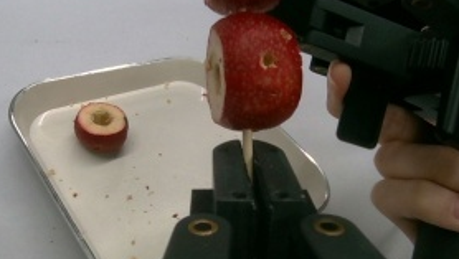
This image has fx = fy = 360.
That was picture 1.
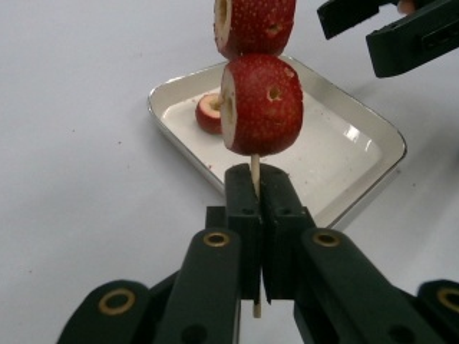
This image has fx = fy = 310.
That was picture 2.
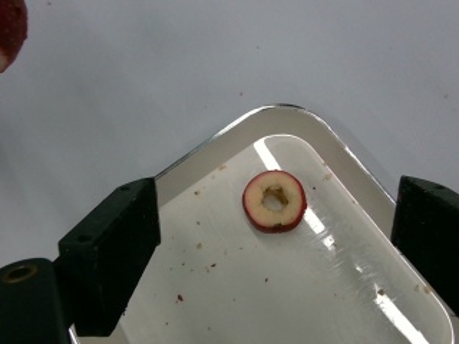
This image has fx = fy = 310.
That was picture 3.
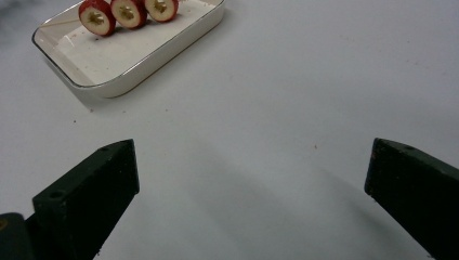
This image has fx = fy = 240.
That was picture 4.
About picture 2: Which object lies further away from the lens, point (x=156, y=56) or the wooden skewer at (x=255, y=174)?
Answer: point (x=156, y=56)
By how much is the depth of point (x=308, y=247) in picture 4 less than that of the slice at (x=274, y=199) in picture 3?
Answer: 48 mm
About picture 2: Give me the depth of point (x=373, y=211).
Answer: around 207 mm
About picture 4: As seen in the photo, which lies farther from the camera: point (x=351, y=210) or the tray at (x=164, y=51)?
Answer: the tray at (x=164, y=51)
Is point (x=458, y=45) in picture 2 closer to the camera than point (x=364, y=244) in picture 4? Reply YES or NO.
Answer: NO
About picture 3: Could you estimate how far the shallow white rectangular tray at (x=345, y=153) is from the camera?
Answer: around 142 mm
